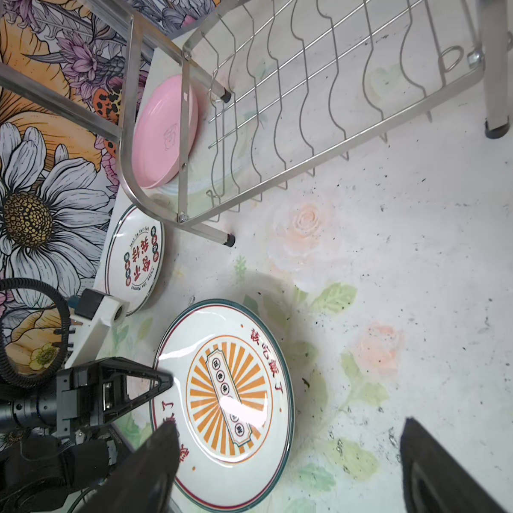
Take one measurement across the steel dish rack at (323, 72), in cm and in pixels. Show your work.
Actual size ~ 25.6 cm
Opposite edges: (199, 25), (199, 234)
Apparent size = 234 - 25 = 209 px
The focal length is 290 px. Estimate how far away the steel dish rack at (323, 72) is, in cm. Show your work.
Distance = focal length * actual size / apparent size = 290 * 25.6 / 209 = 35.5 cm
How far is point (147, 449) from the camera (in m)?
0.077
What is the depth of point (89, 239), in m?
0.676
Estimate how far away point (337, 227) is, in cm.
30.5
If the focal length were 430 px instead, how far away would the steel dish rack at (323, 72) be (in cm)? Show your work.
Distance = focal length * actual size / apparent size = 430 * 25.6 / 209 = 52.7 cm
